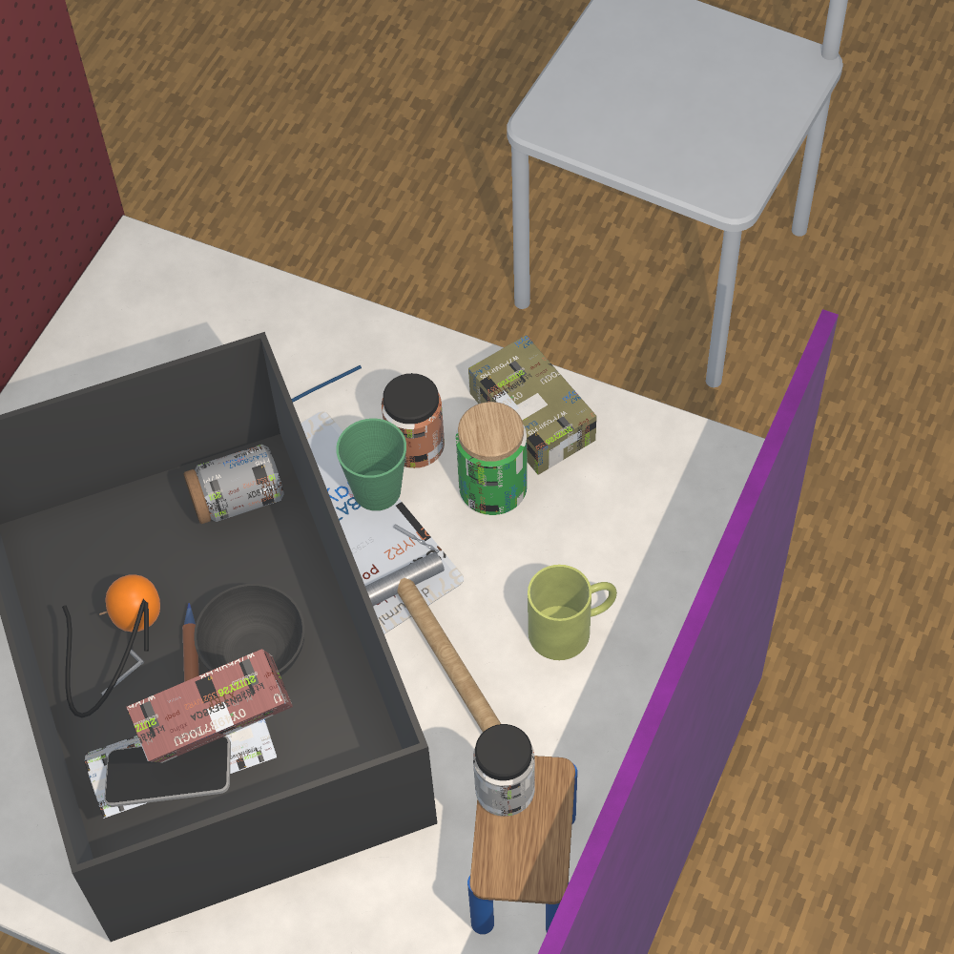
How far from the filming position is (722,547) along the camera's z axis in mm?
2200

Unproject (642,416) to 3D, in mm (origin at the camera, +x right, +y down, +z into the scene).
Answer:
(220, -81, 2643)

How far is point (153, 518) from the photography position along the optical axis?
8.454 feet

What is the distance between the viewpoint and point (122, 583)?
2.449m

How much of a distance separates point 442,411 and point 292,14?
1705 mm

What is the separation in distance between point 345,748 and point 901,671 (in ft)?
3.792

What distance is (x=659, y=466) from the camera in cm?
260.0

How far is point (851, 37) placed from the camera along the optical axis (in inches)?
154.51

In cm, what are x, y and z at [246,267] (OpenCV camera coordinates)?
(-32.4, -29.5, 279.4)

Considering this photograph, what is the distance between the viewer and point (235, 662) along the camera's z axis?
216.8 centimetres

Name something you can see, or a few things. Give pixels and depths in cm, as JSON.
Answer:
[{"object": "bowl", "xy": [250, 627], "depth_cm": 248.3}, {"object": "jar", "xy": [234, 484], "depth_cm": 251.7}]

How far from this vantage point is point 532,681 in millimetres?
2441

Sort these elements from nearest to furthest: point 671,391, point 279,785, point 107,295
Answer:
point 279,785
point 107,295
point 671,391

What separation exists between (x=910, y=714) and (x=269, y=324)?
3.968ft

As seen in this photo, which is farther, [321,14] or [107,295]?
[321,14]

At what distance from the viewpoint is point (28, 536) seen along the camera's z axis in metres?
2.568

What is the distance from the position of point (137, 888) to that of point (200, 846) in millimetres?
95

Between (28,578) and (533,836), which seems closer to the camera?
(533,836)
